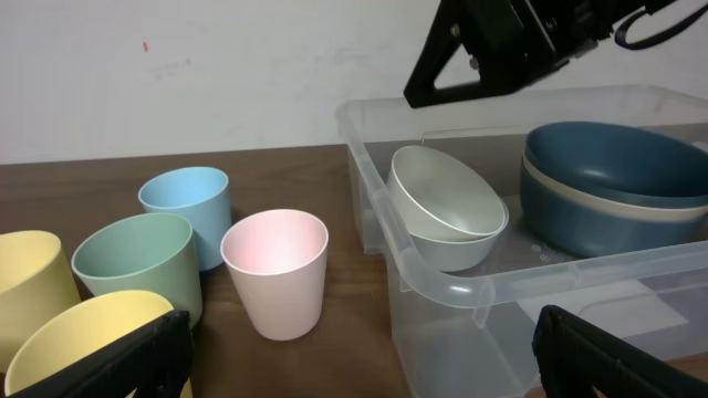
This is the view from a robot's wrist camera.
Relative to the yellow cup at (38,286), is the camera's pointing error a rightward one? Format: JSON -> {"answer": "yes"}
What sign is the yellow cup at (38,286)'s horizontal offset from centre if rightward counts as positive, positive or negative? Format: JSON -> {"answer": "negative"}
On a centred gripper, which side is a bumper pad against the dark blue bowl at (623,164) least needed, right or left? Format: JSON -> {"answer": "left"}
